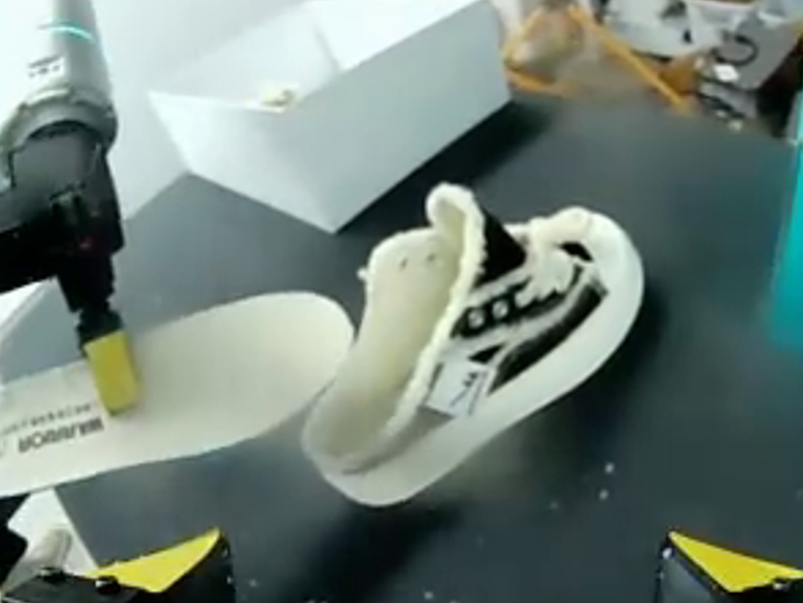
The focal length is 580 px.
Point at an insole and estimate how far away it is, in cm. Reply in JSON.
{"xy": [187, 374], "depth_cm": 28.8}
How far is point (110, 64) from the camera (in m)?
1.235
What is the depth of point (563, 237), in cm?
36.0
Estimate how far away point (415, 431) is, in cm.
32.5
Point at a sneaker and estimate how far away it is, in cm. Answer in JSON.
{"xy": [483, 338], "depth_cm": 32.2}
